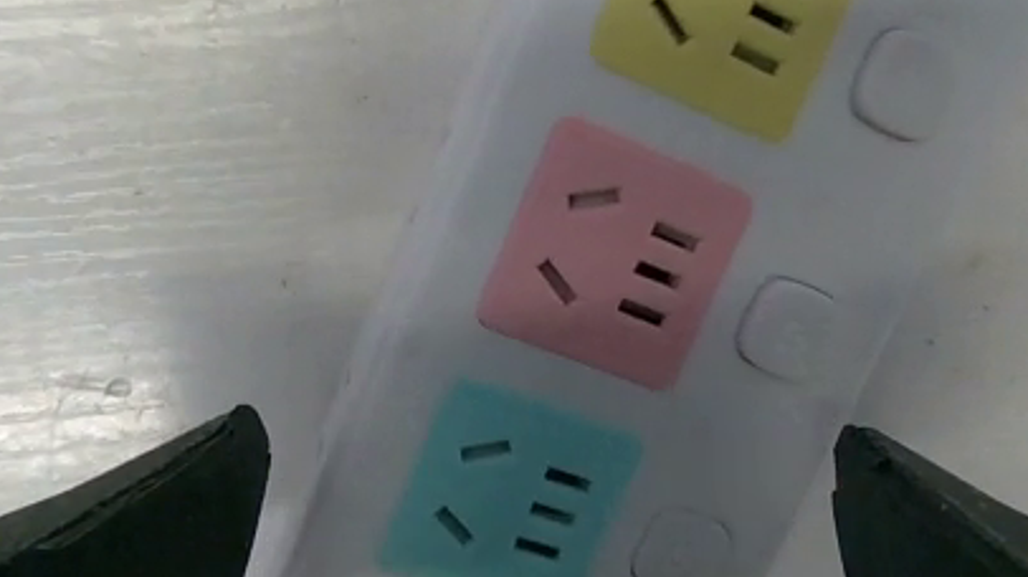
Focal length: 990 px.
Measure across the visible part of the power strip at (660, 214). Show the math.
Real span ≈ 7.7 cm
Edges: (456, 120), (891, 320)
Span in the image = √((891 - 456)² + (320 - 120)²) = 479 px
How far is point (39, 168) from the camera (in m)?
0.158
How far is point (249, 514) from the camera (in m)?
0.144
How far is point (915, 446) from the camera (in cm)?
20.3
